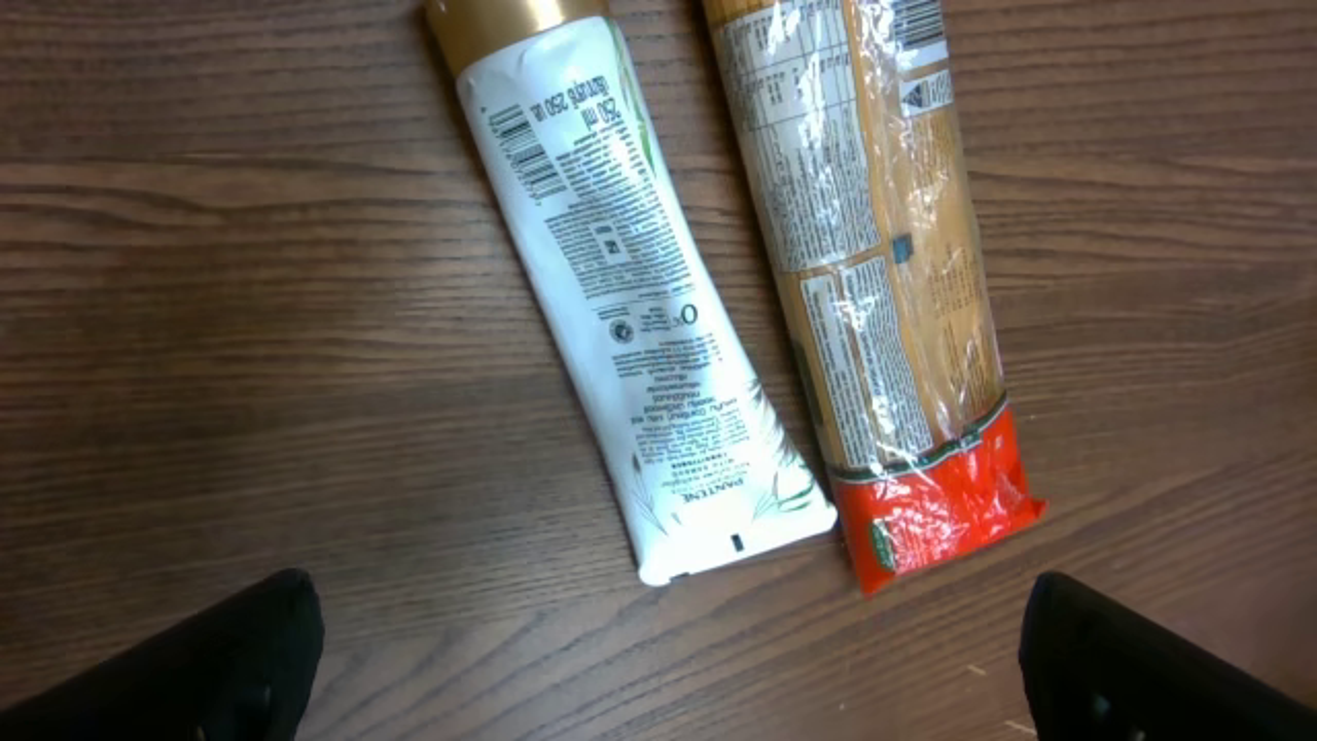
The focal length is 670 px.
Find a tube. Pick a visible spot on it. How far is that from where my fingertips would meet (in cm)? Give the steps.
Where the fingertips would meet: at (655, 609), depth: about 9.5 cm
Tube: at (628, 309), depth: about 20.5 cm
Forward = object depth - fingertip depth = 20.5 - 9.5 = 11.0 cm
Right of the fingertips: about -0.9 cm
Down from the fingertips: about -5.3 cm
Straight-line distance = sqrt(forward^2 + right^2 + down^2) = sqrt(11.0^2 + (-0.9)^2 + (-5.3)^2) = 12.2 cm
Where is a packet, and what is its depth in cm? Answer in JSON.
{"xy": [885, 248], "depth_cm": 22.9}
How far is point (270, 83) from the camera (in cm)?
19.0
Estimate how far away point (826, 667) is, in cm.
30.3
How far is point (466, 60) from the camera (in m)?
0.181
